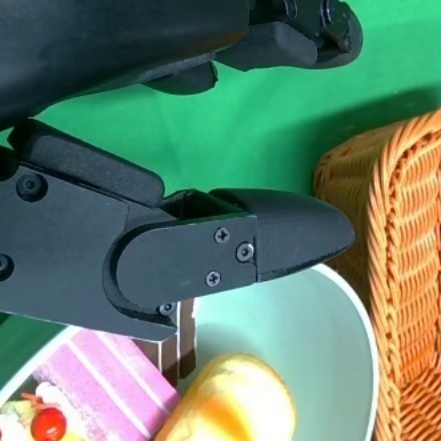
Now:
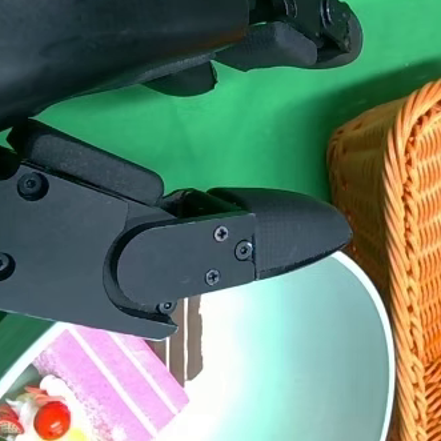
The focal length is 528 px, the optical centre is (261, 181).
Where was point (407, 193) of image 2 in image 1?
[389, 224]
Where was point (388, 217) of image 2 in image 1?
[370, 246]
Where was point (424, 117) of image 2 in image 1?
[409, 151]
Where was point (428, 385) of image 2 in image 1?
[404, 406]
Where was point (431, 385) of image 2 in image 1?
[407, 406]
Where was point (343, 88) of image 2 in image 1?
[332, 114]
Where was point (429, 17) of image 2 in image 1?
[419, 47]
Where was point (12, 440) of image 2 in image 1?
out of view
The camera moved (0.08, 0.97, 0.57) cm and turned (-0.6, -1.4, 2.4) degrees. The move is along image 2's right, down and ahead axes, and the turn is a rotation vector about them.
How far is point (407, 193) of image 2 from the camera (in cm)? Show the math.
In image 1: (389, 224)
Lens distortion: small
Without the rotation = (389, 224) rotated by (0.6, 1.4, -2.4) degrees = (404, 213)
Parallax in y = 213 − 193 = 20 px
Pixels from centre = 213 − 181 = 32 px
Depth = (focal length × move down − pixels from centre × move ahead) / parallax = (528 × 0.97 − 32 × 0.57) / 20 = (512.16 − 18.24) / 20 = 493.92 / 20 = 24.7 cm
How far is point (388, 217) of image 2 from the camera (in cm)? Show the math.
In image 1: (370, 246)
Lens distortion: small
Without the rotation = (370, 246) rotated by (0.6, 1.4, -2.4) degrees = (386, 236)
Parallax in y = 236 − 217 = 19 px
Pixels from centre = 236 − 181 = 55 px
Depth = (focal length × move down − pixels from centre × move ahead) / parallax = (528 × 0.97 − 55 × 0.57) / 19 = (512.16 − 31.35) / 19 = 480.81 / 19 = 25.3 cm
